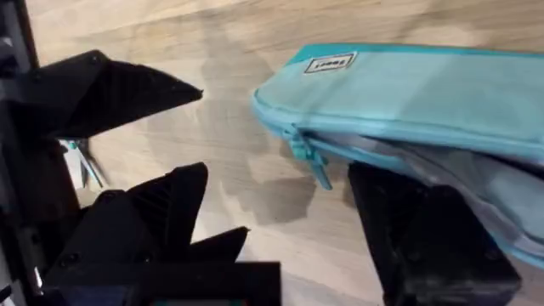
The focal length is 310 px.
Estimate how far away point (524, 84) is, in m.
0.15
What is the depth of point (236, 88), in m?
0.32
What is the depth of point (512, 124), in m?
0.13
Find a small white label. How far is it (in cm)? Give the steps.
Pixel: (337, 62)
Endpoints: (308, 66), (353, 59)
Apparent size = √((353 - 308)² + (66 - 59)²) = 46 px
True size ≈ 3.1 cm
Depth = focal length · true size / apparent size = 310 · 3.1 / 46 = 20.9 cm
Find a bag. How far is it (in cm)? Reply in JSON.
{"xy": [427, 111], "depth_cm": 14.8}
